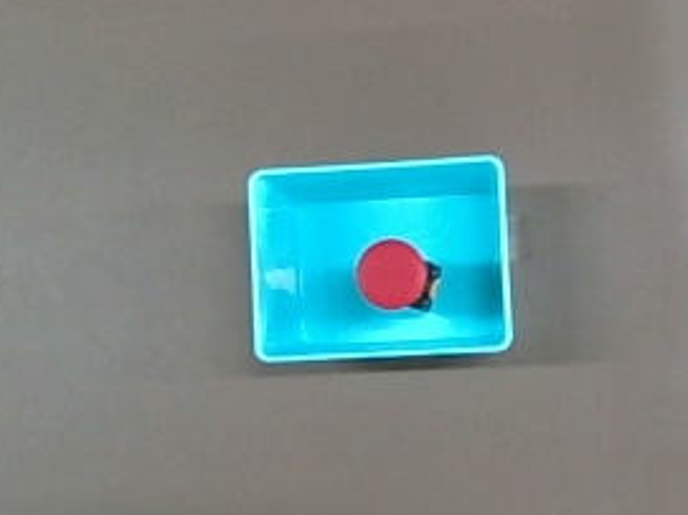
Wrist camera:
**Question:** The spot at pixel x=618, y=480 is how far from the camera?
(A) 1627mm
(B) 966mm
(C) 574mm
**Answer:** C

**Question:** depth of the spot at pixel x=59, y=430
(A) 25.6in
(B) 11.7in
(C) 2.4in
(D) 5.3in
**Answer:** A

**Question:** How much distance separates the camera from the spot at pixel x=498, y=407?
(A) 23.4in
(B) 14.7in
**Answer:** A

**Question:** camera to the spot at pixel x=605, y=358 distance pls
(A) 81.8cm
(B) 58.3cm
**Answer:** B

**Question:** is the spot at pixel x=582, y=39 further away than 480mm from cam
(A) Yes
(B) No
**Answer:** A

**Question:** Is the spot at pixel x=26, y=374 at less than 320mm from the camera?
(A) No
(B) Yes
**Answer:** A

